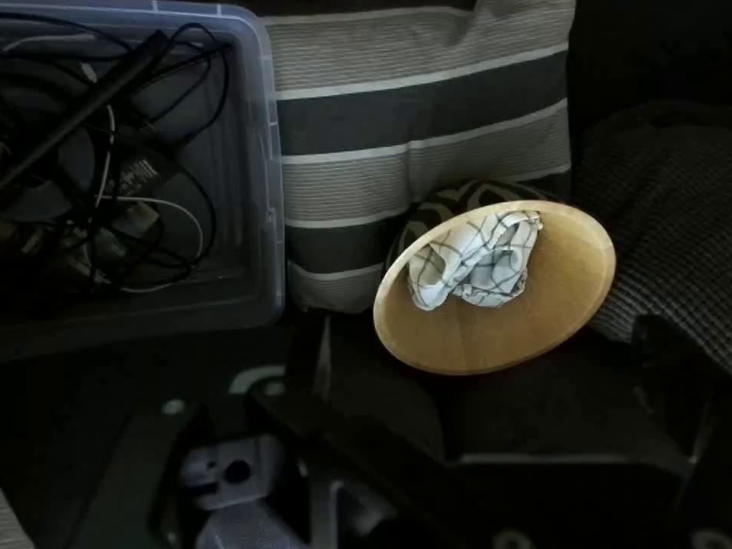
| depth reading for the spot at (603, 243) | 0.669 m |
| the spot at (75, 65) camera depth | 0.694 m |
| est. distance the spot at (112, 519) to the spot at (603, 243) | 0.674 m |
